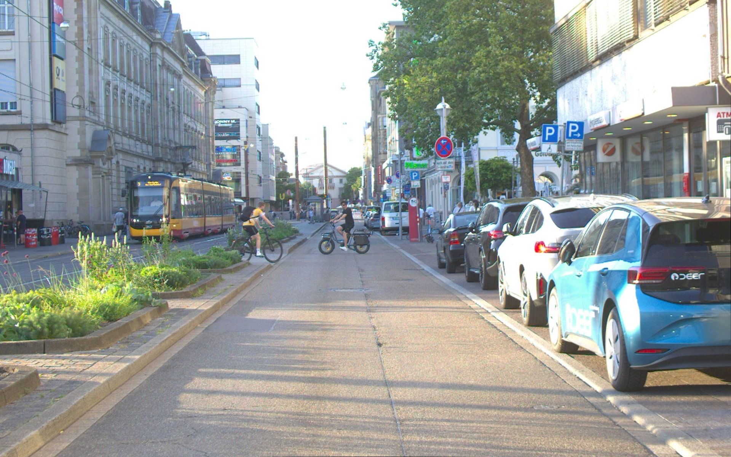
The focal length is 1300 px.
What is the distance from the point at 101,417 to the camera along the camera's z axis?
9587 millimetres

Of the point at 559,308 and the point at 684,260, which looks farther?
the point at 559,308

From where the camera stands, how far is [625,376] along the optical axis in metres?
10.7

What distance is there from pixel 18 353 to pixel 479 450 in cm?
605

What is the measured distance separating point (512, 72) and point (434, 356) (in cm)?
3919

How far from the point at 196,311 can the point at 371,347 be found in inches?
180

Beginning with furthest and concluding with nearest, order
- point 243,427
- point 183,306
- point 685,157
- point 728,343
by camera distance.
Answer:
point 685,157 > point 183,306 > point 728,343 > point 243,427

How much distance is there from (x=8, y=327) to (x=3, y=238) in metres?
47.4

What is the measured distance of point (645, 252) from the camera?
34.2 ft

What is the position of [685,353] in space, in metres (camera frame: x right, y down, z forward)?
(2.47, 0.99, 10.00)

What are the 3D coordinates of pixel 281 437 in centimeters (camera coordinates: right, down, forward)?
(-55, 143, 883)

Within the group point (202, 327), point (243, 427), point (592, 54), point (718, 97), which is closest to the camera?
point (243, 427)

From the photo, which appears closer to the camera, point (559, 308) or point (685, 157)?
point (559, 308)

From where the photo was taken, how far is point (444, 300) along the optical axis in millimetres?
21550

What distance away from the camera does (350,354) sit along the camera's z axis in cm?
1380

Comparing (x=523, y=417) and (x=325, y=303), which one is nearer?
(x=523, y=417)

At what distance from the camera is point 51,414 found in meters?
9.12

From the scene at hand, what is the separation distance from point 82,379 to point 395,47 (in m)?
49.0

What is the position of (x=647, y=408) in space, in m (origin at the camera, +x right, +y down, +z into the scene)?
(2.19, 1.41, 10.03)

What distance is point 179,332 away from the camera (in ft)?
50.1

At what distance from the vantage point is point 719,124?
23.0 m

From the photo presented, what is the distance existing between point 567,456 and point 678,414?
185 cm

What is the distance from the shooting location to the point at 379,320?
17.8m
